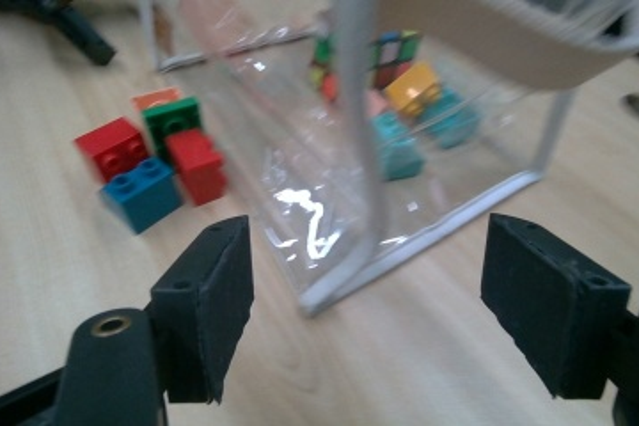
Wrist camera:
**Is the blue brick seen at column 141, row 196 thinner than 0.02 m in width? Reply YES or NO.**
NO

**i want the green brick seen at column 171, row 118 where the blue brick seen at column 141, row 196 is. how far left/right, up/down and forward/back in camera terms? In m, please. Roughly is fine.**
left 0.01 m; down 0.05 m; back 0.02 m

